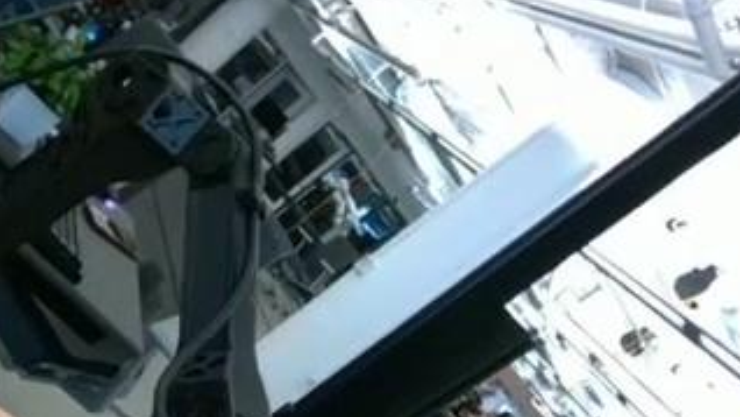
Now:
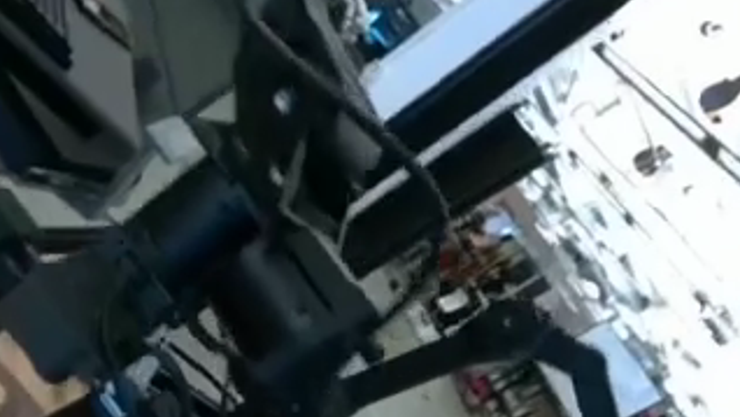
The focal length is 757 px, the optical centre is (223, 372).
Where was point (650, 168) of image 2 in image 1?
[636, 349]
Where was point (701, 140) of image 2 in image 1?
[681, 326]
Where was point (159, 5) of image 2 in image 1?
[163, 217]
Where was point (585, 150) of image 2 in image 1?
[571, 332]
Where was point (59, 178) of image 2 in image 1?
[64, 372]
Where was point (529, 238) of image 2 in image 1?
[526, 416]
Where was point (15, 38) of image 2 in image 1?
[30, 255]
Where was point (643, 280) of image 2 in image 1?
out of view
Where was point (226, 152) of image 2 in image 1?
moved
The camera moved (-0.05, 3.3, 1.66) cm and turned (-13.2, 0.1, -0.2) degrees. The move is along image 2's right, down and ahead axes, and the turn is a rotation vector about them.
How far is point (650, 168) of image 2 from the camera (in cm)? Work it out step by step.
In image 1: (636, 349)
Lens distortion: small
Without the rotation = (636, 349) rotated by (13.2, -0.1, 0.2) degrees = (649, 172)
Shift in y = 172 - 168 = 4 px, too small to triangulate
Depth by eye ≈ 438.8 cm
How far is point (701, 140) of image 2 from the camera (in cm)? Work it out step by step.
In image 1: (681, 326)
Lens distortion: small
Without the rotation = (681, 326) rotated by (13.2, -0.1, 0.2) degrees = (699, 147)
Shift in y = 147 - 140 = 7 px, too small to triangulate
Depth by eye ≈ 414.0 cm
